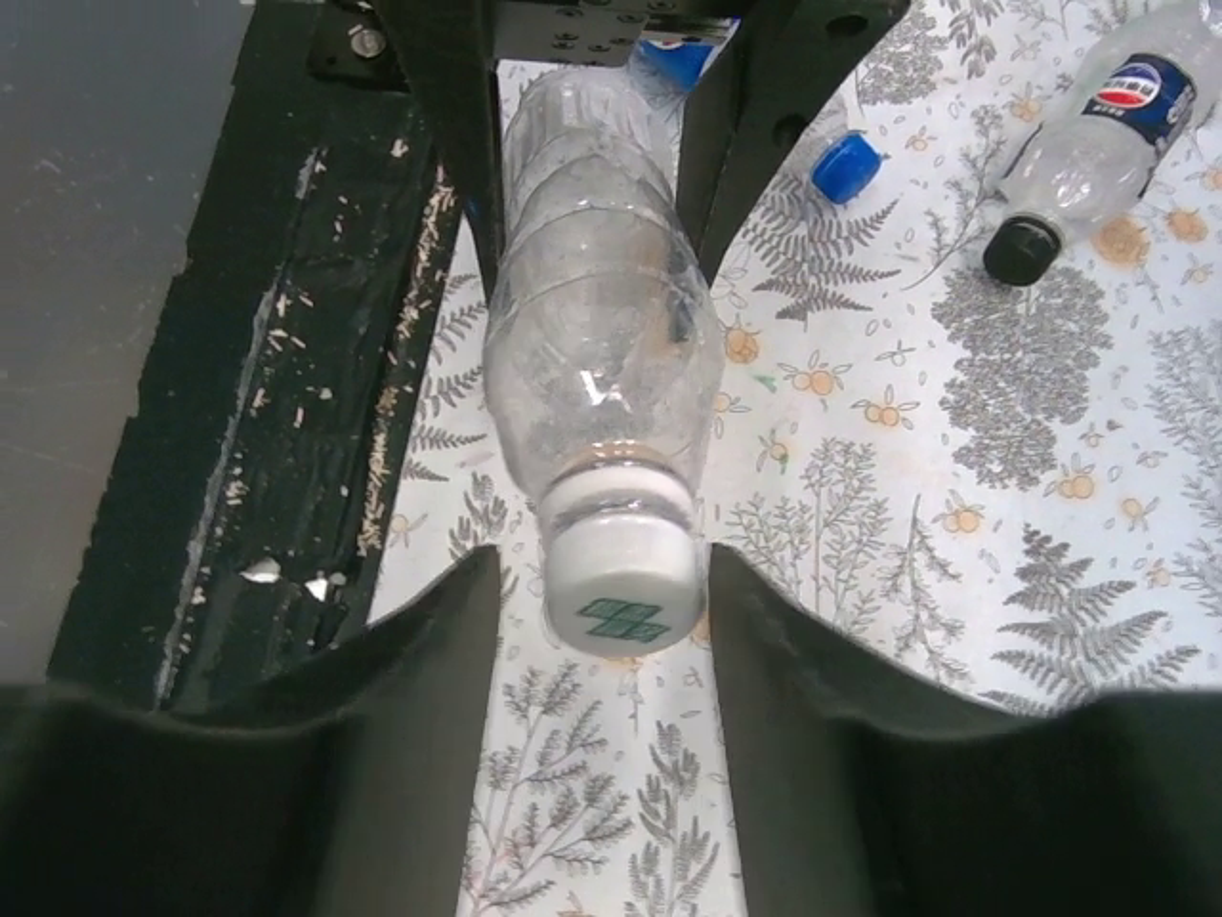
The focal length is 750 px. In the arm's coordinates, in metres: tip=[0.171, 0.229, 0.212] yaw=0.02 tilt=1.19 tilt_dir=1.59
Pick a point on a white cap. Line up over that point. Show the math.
White cap: pixel (621, 572)
Spot straight below the gripper: (604, 563)
Offset right in the picture ≈ 0.003 m
Offset up in the picture ≈ -0.005 m
Picture right, in the arm's axes = (cos(yaw), sin(yaw)) = (cos(0.02), sin(0.02)) = (1.000, 0.020)
Picture up, in the arm's axes = (-sin(yaw), cos(yaw)) = (-0.020, 1.000)
Move = offset right · picture right + offset up · picture up = 0.003 · (1.000, 0.020) + (-0.005) · (-0.020, 1.000) = (0.003, -0.005) m
New position = tip + move = (0.171, 0.229) + (0.003, -0.005) = (0.174, 0.224) m
Length of the move = √(0.003² + (-0.005)²) = 0.006 m
Lined up to begin with (within 0.02 m)? 0.006 < 0.02, so yes
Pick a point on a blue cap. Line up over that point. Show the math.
Blue cap: pixel (850, 163)
Spot straight below the gripper: (604, 563)
Offset right in the picture ≈ 0.112 m
Offset up in the picture ≈ 0.221 m
Picture right, in the arm's axes = (cos(yaw), sin(yaw)) = (cos(0.02), sin(0.02)) = (1.000, 0.020)
Picture up, in the arm's axes = (-sin(yaw), cos(yaw)) = (-0.020, 1.000)
Move = offset right · picture right + offset up · picture up = 0.112 · (1.000, 0.020) + 0.221 · (-0.020, 1.000) = (0.108, 0.223) m
New position = tip + move = (0.171, 0.229) + (0.108, 0.223) = (0.279, 0.452) m
Length of the move = √(0.108² + 0.223²) = 0.248 m
Lined up to begin with (within 0.02 m)? 0.248 ≥ 0.02, so no
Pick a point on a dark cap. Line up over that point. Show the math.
Dark cap: pixel (1024, 247)
Spot straight below the gripper: (604, 563)
Offset right in the picture ≈ 0.195 m
Offset up in the picture ≈ 0.182 m
Picture right, in the arm's axes = (cos(yaw), sin(yaw)) = (cos(0.02), sin(0.02)) = (1.000, 0.020)
Picture up, in the arm's axes = (-sin(yaw), cos(yaw)) = (-0.020, 1.000)
Move = offset right · picture right + offset up · picture up = 0.195 · (1.000, 0.020) + 0.182 · (-0.020, 1.000) = (0.191, 0.186) m
New position = tip + move = (0.171, 0.229) + (0.191, 0.186) = (0.362, 0.415) m
Length of the move = √(0.191² + 0.186²) = 0.267 m
Lined up to begin with (within 0.02 m)? 0.267 ≥ 0.02, so no
